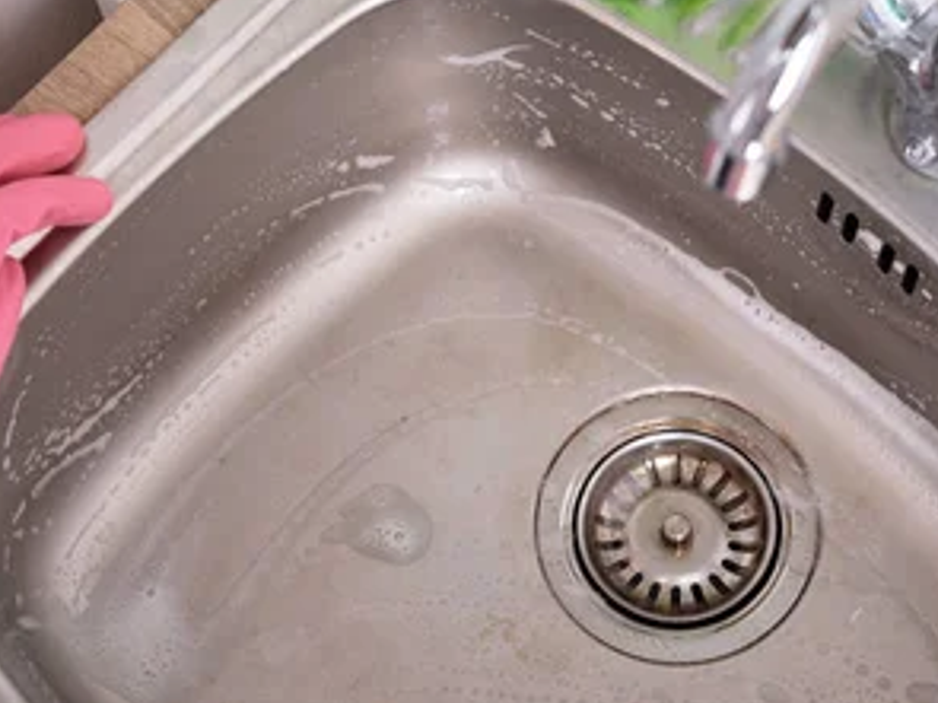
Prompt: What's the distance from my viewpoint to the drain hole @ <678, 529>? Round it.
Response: Estimated at 100 centimeters.

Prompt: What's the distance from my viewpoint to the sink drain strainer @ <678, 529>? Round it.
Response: Estimated at 100 centimeters.

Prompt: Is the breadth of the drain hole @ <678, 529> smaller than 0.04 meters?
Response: nope

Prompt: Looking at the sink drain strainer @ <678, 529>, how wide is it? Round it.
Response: Approximately 11 centimeters.

